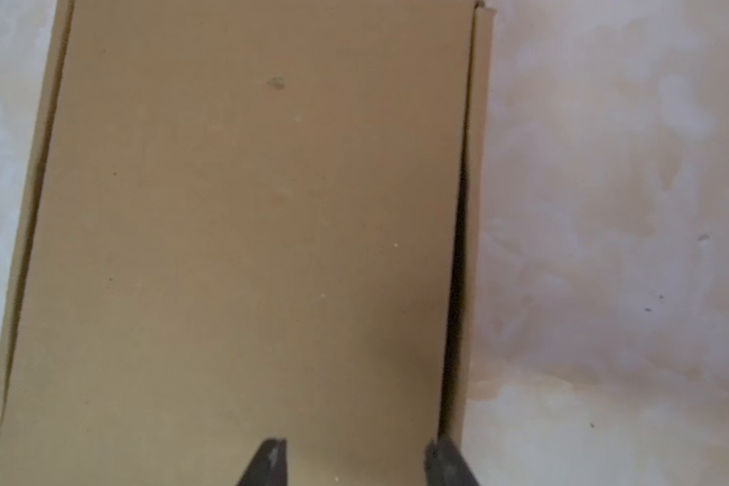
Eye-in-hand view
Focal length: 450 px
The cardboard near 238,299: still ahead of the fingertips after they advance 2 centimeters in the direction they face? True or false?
True

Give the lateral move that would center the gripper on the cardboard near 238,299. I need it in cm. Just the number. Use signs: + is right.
-3.5

